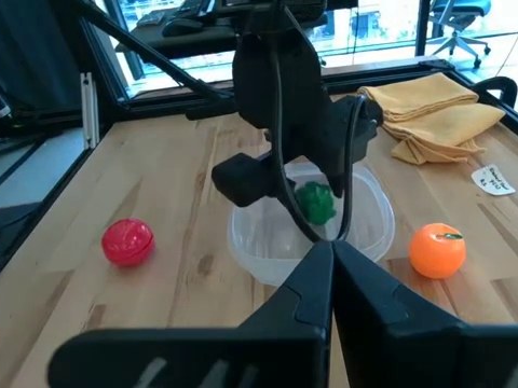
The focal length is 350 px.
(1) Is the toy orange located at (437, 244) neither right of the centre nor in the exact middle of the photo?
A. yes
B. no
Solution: B
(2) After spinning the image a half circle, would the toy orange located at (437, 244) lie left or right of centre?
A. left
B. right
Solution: A
